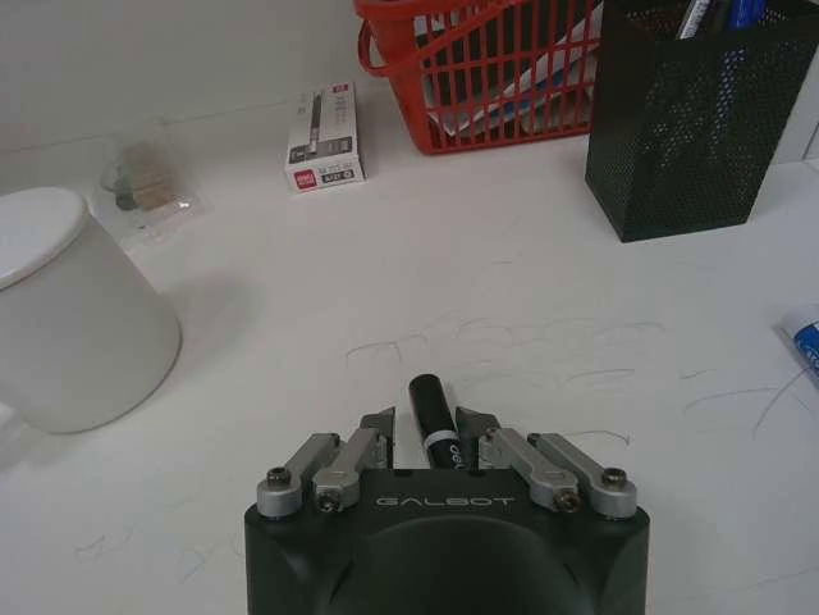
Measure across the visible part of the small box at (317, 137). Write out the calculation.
Real span ~ 5.6 cm
Opposite edges: (290, 141), (356, 133)
Apparent span = sqrt((356 - 290)**2 + (141 - 133)**2) = 66 px
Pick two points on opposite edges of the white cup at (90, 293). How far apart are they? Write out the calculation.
Real span ~ 10.8 cm
Opposite edges: (90, 215), (90, 427)
Apparent span = 427 - 215 = 212 px
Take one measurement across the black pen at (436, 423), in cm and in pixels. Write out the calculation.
Real span ~ 1.4 cm
Opposite edges: (420, 428), (452, 419)
Apparent span = sqrt((452 - 420)**2 + (428 - 419)**2) = 33 px
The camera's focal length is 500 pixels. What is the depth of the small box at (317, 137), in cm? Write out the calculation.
Depth = focal length * real span / apparent span = 500 * 5.6 / 66 = 42.4 cm
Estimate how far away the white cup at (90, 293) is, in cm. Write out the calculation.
Depth = focal length * real span / apparent span = 500 * 10.8 / 212 = 25.5 cm
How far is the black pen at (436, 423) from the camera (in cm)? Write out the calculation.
Depth = focal length * real span / apparent span = 500 * 1.4 / 33 = 21.2 cm
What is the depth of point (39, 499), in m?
0.24
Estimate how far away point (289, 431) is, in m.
0.24
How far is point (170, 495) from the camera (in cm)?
22.9
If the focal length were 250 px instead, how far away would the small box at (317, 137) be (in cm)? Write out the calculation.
Depth = focal length * real span / apparent span = 250 * 5.6 / 66 = 21.2 cm
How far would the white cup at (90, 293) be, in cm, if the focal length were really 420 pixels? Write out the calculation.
Depth = focal length * real span / apparent span = 420 * 10.8 / 212 = 21.4 cm
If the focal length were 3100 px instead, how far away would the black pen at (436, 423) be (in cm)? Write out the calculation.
Depth = focal length * real span / apparent span = 3100 * 1.4 / 33 = 131.5 cm
